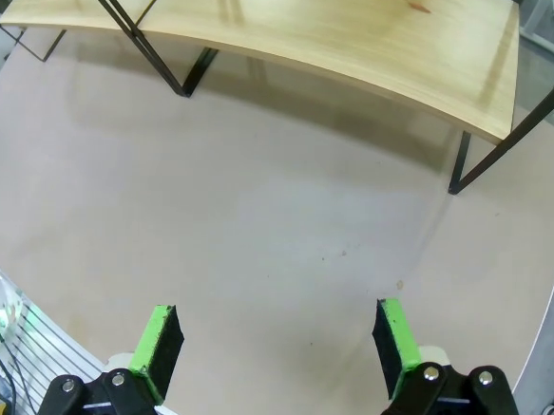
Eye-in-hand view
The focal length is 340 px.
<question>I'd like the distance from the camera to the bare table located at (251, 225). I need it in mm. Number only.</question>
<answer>428</answer>
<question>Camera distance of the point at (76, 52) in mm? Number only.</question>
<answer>556</answer>
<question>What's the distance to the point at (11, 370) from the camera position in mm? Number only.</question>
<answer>590</answer>
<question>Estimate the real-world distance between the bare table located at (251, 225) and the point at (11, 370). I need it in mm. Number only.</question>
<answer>743</answer>
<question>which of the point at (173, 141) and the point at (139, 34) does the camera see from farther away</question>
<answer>point at (173, 141)</answer>
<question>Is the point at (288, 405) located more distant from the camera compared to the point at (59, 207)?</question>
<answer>No</answer>
